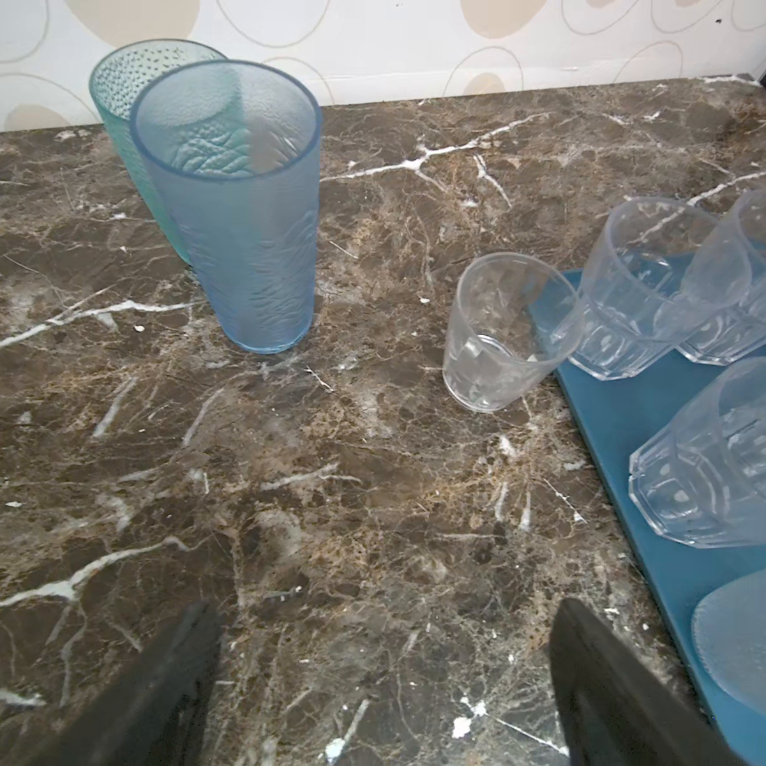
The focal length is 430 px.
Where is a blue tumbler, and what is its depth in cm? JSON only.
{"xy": [226, 123], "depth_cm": 23.4}
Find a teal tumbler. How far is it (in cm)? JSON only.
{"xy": [120, 75], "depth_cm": 25.1}
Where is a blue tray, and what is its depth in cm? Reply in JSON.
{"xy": [630, 405], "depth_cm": 30.7}
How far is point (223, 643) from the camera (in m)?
0.22
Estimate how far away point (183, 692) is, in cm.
8.0
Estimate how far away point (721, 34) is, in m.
0.52
